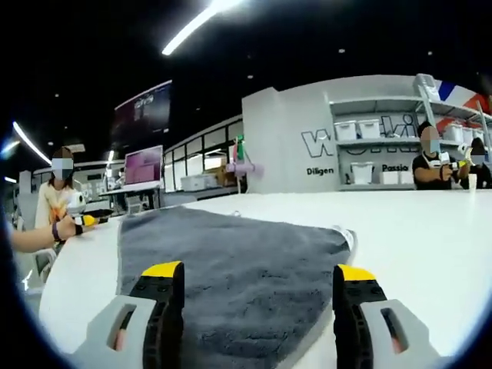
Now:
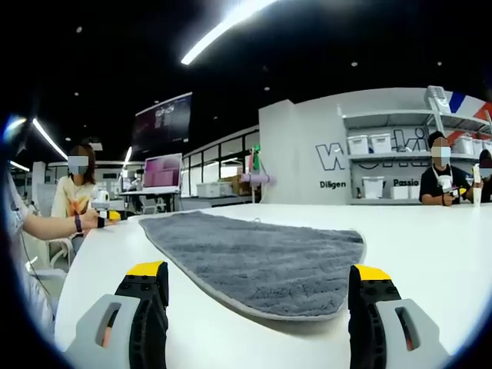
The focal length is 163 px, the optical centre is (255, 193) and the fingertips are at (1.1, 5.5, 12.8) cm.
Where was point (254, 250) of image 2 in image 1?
[234, 250]
